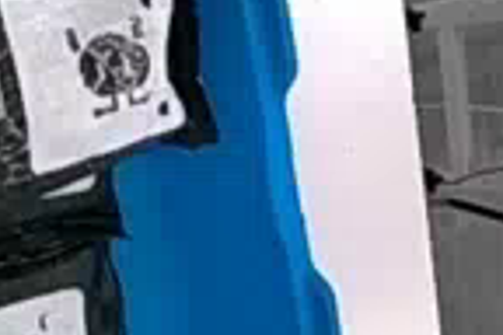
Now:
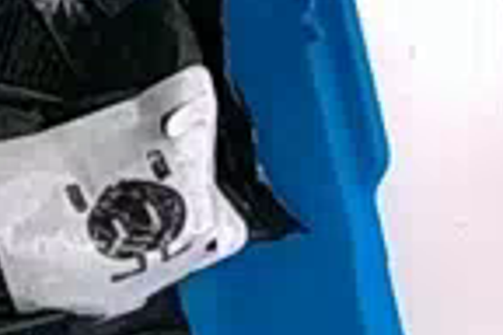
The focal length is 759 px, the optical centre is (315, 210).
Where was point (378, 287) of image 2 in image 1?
[285, 174]
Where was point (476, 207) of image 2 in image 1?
[364, 135]
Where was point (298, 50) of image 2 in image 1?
out of view
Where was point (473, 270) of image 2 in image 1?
[359, 188]
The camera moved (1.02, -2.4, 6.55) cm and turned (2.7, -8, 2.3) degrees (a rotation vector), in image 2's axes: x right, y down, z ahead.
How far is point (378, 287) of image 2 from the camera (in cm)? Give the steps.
Match in image 1: (285, 174)
Lens distortion: small
Corrected for the turn = (285, 174) rotated by (-2.7, 8, -2.3) degrees = (391, 209)
Disparity in y = 209 - 287 = -78 px
Pixels from centre = 209 - 210 = -1 px
Depth = (focal length × move down - pixels from centre × move ahead) / disparity = (759 × (-2.4) - (-1) × 6.55) / (-78) = (-1821.6 - (-6.55)) / (-78) = -1815.05 / (-78) = 23.3 cm
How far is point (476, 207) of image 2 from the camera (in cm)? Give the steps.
Match in image 1: (364, 135)
Lens distortion: small
Corrected for the turn = (364, 135) rotated by (-2.7, 8, -2.3) degrees = (469, 166)
Disparity in y = 166 - 207 = -41 px
Pixels from centre = 166 - 210 = -44 px
Depth = (focal length × move down - pixels from centre × move ahead) / disparity = (759 × (-2.4) - (-44) × 6.55) / (-41) = (-1821.6 - (-288.2)) / (-41) = -1533.4 / (-41) = 37.4 cm
